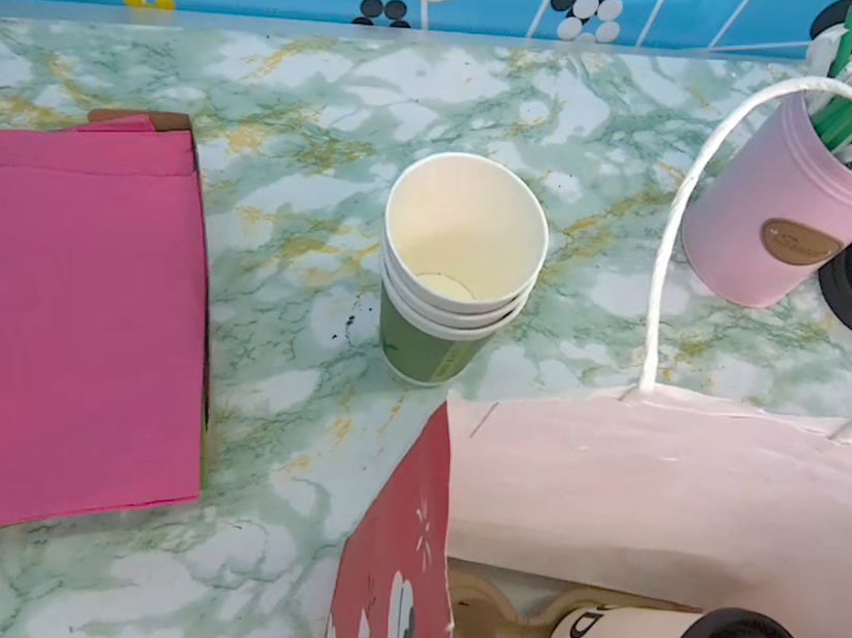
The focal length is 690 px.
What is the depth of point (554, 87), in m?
0.64
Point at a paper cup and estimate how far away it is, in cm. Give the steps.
Position in the image: (466, 218)
Edge pixels: (385, 223), (545, 246)
Span in pixels = sqrt((545 - 385)^2 + (246 - 223)^2) = 162 px
Real span ≈ 8.9 cm
Depth = focal length * real span / span in pixels = 690 * 8.9 / 162 = 37.9 cm
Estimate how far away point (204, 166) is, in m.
0.51
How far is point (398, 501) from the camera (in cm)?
22.3
